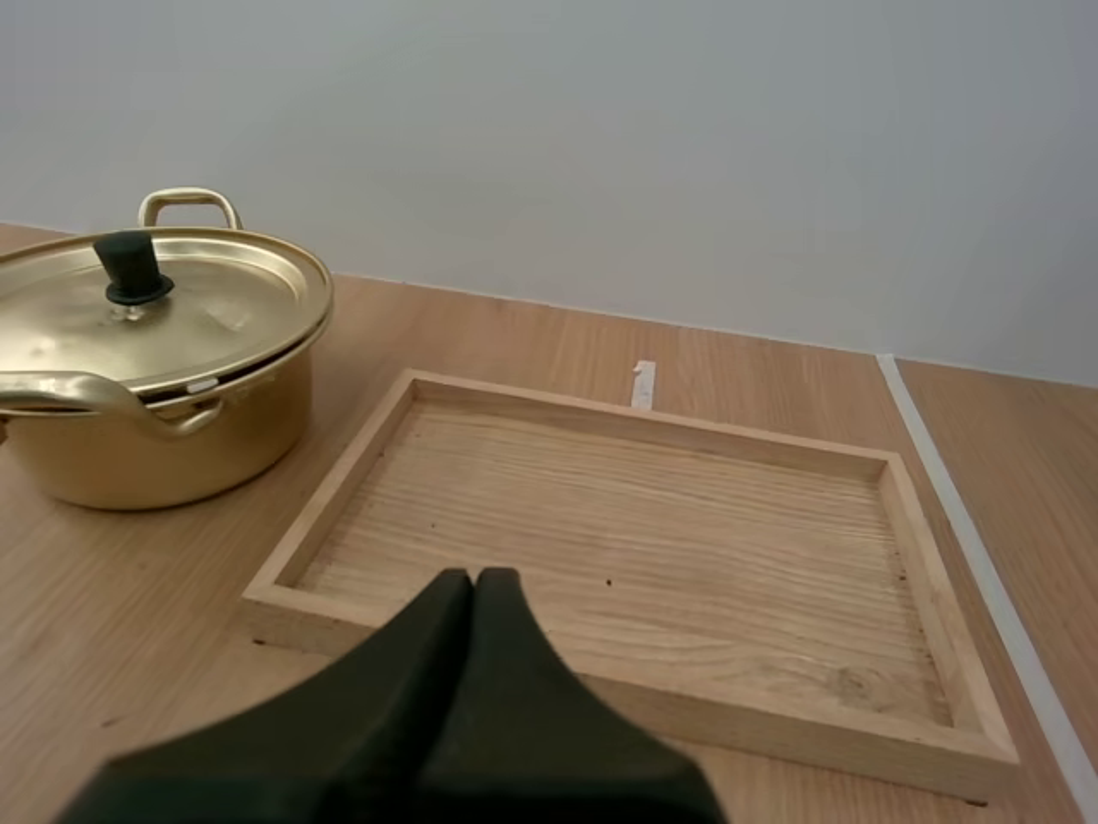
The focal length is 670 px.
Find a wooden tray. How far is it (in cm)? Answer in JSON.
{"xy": [742, 584], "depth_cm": 27.7}
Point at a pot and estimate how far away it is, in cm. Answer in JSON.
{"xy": [158, 342], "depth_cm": 27.4}
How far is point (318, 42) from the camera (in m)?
0.413
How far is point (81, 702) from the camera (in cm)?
22.3
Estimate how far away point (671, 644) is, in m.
0.251
